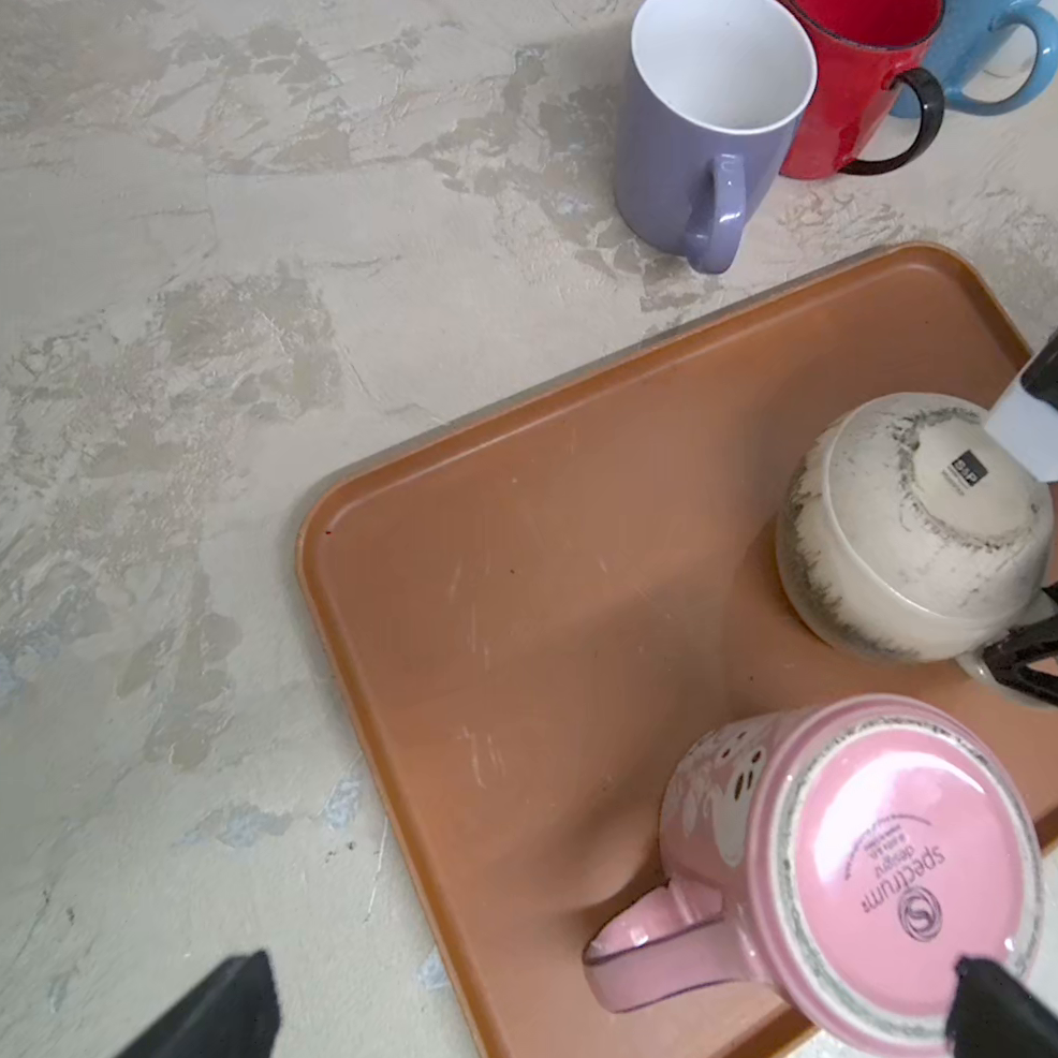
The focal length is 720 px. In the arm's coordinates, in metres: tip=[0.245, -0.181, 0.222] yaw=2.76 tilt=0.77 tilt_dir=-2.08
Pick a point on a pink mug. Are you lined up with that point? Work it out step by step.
Pink mug: at (850, 851)
Spot straight below the gripper: (543, 814)
Gap right in the picture ≈ 0.078 m
Gap up in the picture ≈ -0.002 m
Picture right, in the arm's axes = (cos(yaw), sin(yaw)) = (cos(2.76), sin(2.76)) = (-0.928, 0.372)
Picture up, in the arm's axes = (-sin(yaw), cos(yaw)) = (-0.372, -0.928)
Move = gap right * picture right + gap up * picture up = 0.078 * (-0.928, 0.372) + (-0.002) * (-0.372, -0.928) = (-0.072, 0.031) m
Goal = tip + move = (0.245, -0.181) + (-0.072, 0.031) = (0.173, -0.150) m
Distance to move = sqrt((-0.072)^2 + 0.031^2) = 0.078 m
Lined up (within 0.02 m)? 0.078 >= 0.02, so no
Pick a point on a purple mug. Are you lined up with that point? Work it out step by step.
Purple mug: at (721, 77)
Spot straight below the gripper: (543, 814)
Gap right in the picture ≈ 0.084 m
Gap up in the picture ≈ 0.329 m
Picture right, in the arm's axes = (cos(yaw), sin(yaw)) = (cos(2.76), sin(2.76)) = (-0.928, 0.372)
Picture up, in the arm's axes = (-sin(yaw), cos(yaw)) = (-0.372, -0.928)
Move = gap right * picture right + gap up * picture up = 0.084 * (-0.928, 0.372) + 0.329 * (-0.372, -0.928) = (-0.200, -0.274) m
Goal = tip + move = (0.245, -0.181) + (-0.200, -0.274) = (0.045, -0.455) m
Distance to move = sqrt((-0.200)^2 + (-0.274)^2) = 0.339 m
Lined up (within 0.02 m)? 0.339 >= 0.02, so no
